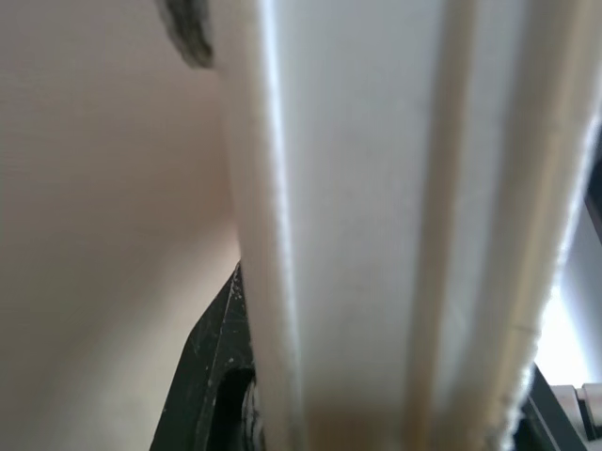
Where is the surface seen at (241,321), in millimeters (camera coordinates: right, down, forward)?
(-11, 17, 68)

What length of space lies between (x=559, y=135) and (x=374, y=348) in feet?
0.139

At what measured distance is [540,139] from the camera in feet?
0.179

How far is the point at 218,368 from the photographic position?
0.205 ft

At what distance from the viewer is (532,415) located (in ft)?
0.205

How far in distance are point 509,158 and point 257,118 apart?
0.038m

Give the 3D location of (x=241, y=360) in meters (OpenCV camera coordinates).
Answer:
(-0.010, 0.023, 0.063)

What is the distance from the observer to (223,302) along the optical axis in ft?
0.238

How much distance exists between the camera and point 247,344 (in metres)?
0.065

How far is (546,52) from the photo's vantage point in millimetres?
51

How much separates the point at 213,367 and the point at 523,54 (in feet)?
0.222

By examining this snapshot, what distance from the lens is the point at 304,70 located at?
0.051 meters

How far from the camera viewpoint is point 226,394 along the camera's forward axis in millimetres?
61

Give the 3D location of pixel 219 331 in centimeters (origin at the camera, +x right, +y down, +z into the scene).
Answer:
(-1.5, 1.9, 6.7)

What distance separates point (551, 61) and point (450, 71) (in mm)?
15

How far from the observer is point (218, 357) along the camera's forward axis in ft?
0.209
